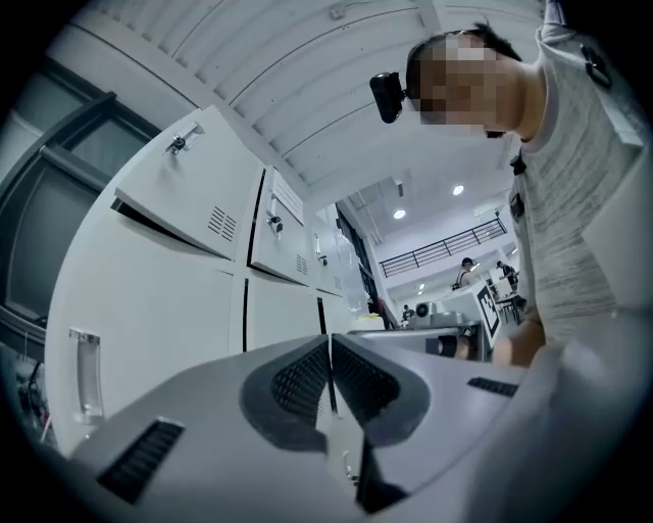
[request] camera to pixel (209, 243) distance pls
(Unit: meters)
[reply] 0.254m
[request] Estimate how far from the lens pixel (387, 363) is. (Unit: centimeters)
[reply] 6.5cm
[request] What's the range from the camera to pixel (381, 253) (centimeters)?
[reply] 619.5cm
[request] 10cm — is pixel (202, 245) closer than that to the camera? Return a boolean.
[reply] False
